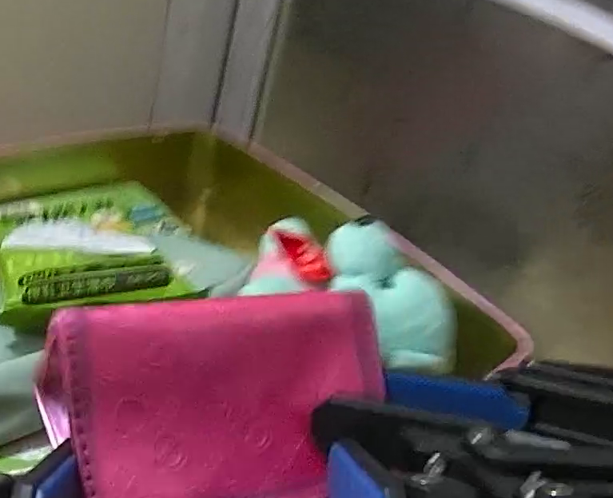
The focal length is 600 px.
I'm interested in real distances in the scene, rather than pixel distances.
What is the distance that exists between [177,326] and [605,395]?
0.410 feet

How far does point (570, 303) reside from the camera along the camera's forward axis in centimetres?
51.8

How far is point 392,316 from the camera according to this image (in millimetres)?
285

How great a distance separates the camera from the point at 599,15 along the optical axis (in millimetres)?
429

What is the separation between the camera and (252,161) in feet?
1.499

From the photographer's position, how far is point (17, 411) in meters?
0.204

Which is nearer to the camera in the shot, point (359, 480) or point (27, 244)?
point (359, 480)

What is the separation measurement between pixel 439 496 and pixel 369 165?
0.505 metres

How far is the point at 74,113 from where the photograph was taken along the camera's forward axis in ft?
1.656

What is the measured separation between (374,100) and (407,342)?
13.24 inches

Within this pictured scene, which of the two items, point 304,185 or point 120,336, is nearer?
point 120,336

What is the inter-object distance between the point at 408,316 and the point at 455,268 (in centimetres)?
29.9

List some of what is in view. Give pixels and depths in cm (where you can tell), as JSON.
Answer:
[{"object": "frosted glass door", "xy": [544, 118]}, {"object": "green packet", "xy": [81, 254], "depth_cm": 26.4}, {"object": "shiny pink wallet", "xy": [216, 414], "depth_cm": 12.7}]

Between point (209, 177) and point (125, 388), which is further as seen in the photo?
point (209, 177)

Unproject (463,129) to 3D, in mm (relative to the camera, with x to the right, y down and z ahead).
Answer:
(142, -109, 525)

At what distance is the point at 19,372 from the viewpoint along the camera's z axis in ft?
0.678

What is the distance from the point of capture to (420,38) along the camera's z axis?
515 mm

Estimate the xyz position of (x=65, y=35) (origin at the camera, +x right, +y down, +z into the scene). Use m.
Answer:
(-0.193, -0.184, 0.457)
